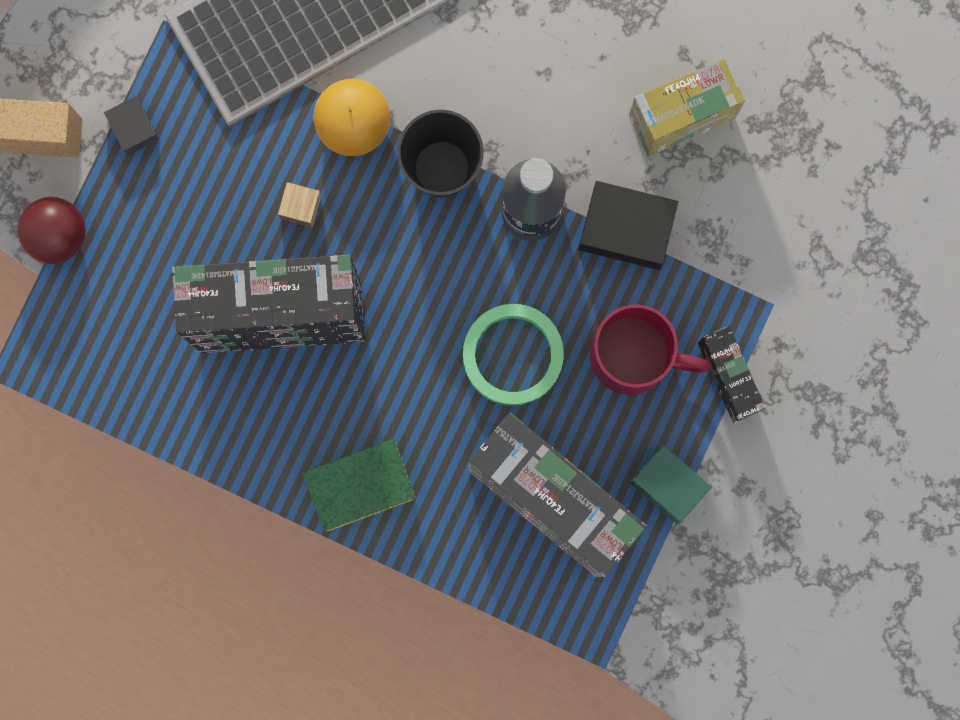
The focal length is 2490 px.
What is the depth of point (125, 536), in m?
3.108
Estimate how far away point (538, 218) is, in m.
2.357
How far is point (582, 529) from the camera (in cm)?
227.1
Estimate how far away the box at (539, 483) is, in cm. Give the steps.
Physical size ≈ 16.1 cm
Endpoints: (487, 440), (623, 553)
Apparent size = √((623 - 487)² + (553 - 440)²) = 177 px
Depth = focal length × physical size / apparent size = 2490 × 16.1 / 177 = 226.5 cm
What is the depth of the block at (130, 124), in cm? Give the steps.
Physical size ≈ 4.8 cm
Endpoints: (120, 104), (142, 147)
Apparent size = √((142 - 120)² + (147 - 104)²) = 48 px
Depth = focal length × physical size / apparent size = 2490 × 4.8 / 48 = 249.0 cm
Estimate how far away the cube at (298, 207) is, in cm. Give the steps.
Physical size ≈ 3.7 cm
Endpoints: (294, 222), (304, 187)
Apparent size = √((304 - 294)² + (222 - 187)²) = 36 px
Depth = focal length × physical size / apparent size = 2490 × 3.7 / 36 = 255.9 cm
